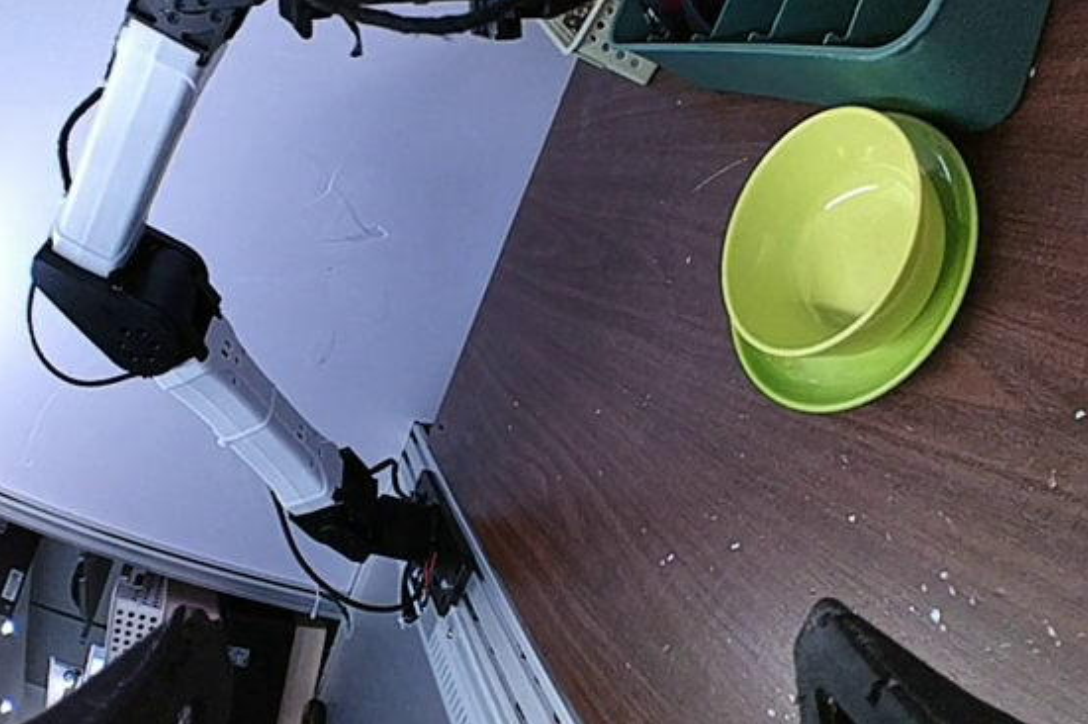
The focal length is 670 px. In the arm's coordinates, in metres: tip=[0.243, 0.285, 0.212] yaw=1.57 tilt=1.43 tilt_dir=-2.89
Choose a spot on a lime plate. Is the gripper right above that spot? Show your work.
Lime plate: pixel (841, 382)
Where the gripper would land: (1024, 667)
Gap right in the image ≈ -0.016 m
Gap up in the image ≈ 0.140 m
Image right, in the arm's axes = (cos(yaw), sin(yaw)) = (cos(1.57), sin(1.57)) = (0.001, 1.000)
Image up, in the arm's axes = (-sin(yaw), cos(yaw)) = (-1.000, 0.001)
Move = gap right × image right + gap up × image up = -0.016 × (0.001, 1.000) + 0.140 × (-1.000, 0.001) = (-0.140, -0.016) m
Goal = tip + move = (0.243, 0.285) + (-0.140, -0.016) = (0.103, 0.269) m
Length of the move = √((-0.140)² + (-0.016)²) = 0.141 m
Lined up (within 0.02 m)? 0.141 ≥ 0.02, so no
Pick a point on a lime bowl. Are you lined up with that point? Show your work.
Lime bowl: pixel (833, 250)
Where the gripper would land: (1024, 667)
Gap right in the image ≈ 0.011 m (measured in the arm's xy plane; from this camera angle, the point appears left of the landing spot)
Gap up in the image ≈ 0.202 m
Image right, in the arm's axes = (cos(yaw), sin(yaw)) = (cos(1.57), sin(1.57)) = (0.001, 1.000)
Image up, in the arm's axes = (-sin(yaw), cos(yaw)) = (-1.000, 0.001)
Move = gap right × image right + gap up × image up = 0.011 × (0.001, 1.000) + 0.202 × (-1.000, 0.001) = (-0.202, 0.011) m
Goal = tip + move = (0.243, 0.285) + (-0.202, 0.011) = (0.041, 0.296) m
Length of the move = √((-0.202)² + 0.011²) = 0.202 m
Lined up (within 0.02 m)? 0.202 ≥ 0.02, so no
